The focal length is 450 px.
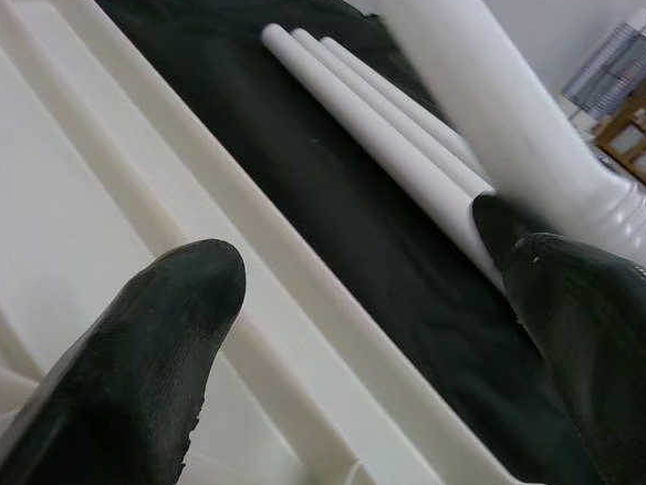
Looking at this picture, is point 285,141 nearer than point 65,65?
No

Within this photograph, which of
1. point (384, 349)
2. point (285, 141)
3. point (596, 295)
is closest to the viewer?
point (596, 295)

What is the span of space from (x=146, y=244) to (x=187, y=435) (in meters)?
0.15

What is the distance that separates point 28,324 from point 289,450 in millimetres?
107

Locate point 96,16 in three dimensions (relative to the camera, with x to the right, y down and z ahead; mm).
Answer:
(-142, -143, 283)

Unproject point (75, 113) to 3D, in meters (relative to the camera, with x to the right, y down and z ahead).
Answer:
(-0.138, -0.072, 0.254)

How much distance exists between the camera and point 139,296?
7.0 cm

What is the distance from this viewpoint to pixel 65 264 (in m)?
0.19

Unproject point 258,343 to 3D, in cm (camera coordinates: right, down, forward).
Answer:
(-2.8, 4.5, 20.0)

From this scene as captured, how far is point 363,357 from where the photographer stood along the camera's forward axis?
0.696 ft

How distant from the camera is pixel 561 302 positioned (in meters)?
0.08

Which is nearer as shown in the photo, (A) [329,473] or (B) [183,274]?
(B) [183,274]

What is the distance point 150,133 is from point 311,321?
0.474 ft

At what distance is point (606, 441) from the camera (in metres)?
0.07

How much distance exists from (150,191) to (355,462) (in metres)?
0.17

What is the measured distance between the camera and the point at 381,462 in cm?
18.2

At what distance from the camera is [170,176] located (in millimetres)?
247

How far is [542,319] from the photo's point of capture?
0.272ft

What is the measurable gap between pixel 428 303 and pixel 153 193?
18.1 centimetres

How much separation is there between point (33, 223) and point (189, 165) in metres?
0.08

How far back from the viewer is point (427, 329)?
27.4 cm

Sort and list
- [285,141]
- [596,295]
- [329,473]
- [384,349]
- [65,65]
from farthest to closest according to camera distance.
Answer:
[285,141], [65,65], [384,349], [329,473], [596,295]

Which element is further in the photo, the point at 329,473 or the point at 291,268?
the point at 291,268
